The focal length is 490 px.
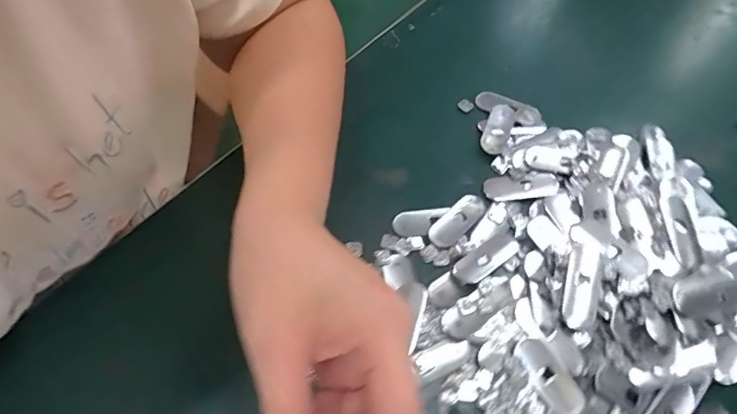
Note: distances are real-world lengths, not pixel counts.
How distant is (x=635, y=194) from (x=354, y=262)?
218 mm

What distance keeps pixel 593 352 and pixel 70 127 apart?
1.004 ft

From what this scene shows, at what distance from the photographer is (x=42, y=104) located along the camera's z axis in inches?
8.71

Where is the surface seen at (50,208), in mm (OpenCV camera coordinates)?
(-160, 1, 246)

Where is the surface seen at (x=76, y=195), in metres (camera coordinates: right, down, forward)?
(-0.151, -0.006, 0.253)

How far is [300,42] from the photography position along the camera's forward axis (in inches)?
12.14

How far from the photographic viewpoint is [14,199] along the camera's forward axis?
23.2cm

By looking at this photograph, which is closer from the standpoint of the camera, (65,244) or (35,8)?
(35,8)

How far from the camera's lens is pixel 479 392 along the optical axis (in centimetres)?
27.7

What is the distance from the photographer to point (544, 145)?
0.35 m

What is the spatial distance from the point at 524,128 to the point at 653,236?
0.377ft

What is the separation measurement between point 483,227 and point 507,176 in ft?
0.14

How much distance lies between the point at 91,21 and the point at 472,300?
9.81 inches

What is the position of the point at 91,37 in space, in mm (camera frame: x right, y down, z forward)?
(-131, -80, 231)

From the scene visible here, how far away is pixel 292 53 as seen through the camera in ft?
1.00

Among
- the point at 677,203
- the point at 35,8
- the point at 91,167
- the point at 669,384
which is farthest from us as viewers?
the point at 677,203

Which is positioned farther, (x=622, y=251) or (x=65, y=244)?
(x=622, y=251)

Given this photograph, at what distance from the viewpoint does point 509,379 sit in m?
0.28

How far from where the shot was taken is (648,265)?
0.974ft

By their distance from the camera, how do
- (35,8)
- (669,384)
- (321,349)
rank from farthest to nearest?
(669,384) → (35,8) → (321,349)

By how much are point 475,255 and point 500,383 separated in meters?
0.08

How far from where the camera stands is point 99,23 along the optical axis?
0.23 meters
